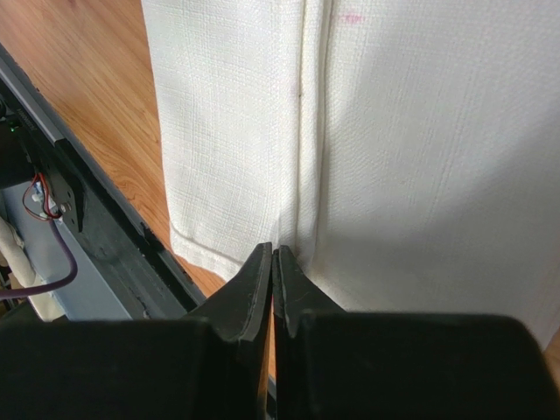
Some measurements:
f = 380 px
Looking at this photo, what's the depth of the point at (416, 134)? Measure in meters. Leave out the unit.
0.103

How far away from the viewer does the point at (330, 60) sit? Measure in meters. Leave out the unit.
0.111

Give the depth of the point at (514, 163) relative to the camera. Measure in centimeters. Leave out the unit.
8.9

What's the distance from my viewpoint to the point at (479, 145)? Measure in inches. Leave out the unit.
3.7

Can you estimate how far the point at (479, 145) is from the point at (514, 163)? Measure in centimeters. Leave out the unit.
0.9

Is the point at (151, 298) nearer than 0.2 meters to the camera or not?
no

